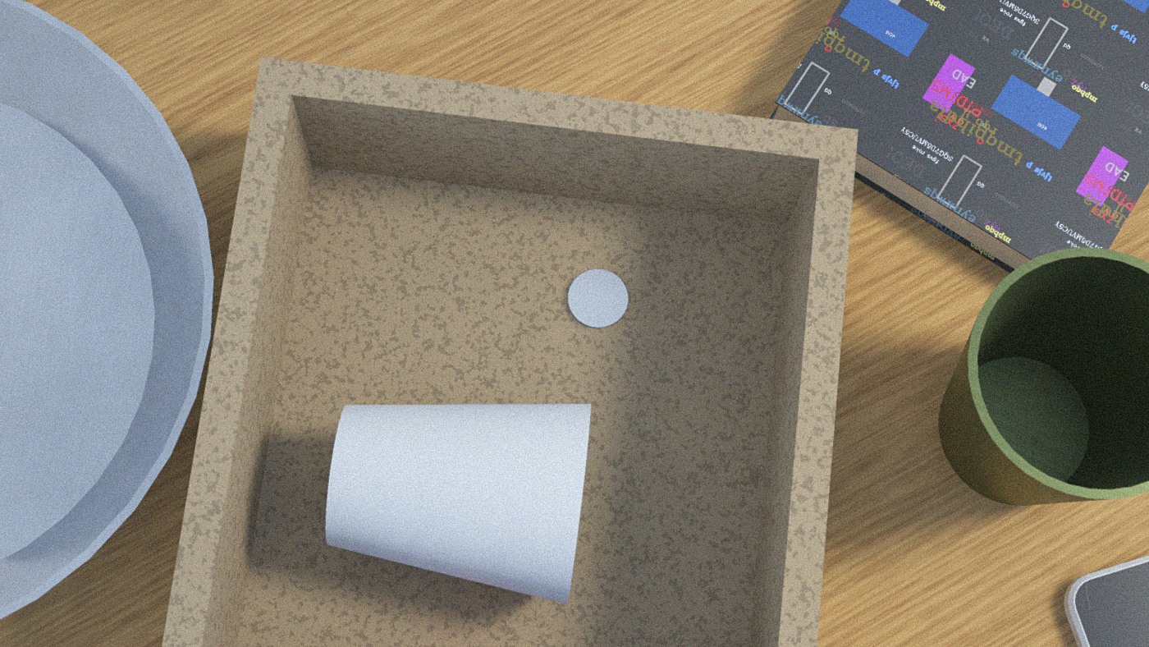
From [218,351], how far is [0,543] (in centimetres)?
12.1

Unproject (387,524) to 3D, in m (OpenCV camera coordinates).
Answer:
(-0.060, 0.065, 0.595)

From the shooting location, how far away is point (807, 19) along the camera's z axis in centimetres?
70.6

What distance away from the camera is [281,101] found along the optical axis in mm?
609

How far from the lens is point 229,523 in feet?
1.93

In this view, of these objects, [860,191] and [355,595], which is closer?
[355,595]

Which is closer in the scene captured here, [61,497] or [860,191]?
[61,497]

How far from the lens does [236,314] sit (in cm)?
59.1

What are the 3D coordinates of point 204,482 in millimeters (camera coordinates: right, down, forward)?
(-116, 50, 577)

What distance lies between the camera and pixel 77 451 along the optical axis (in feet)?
2.13

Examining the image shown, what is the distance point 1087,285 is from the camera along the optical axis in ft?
2.00

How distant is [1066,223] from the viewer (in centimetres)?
66.6

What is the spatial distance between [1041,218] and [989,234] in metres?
0.02

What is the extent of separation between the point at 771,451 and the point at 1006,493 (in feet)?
0.27

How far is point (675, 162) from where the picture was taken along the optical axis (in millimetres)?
632

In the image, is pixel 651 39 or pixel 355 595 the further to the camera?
pixel 651 39

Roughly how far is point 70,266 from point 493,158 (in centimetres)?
15.9
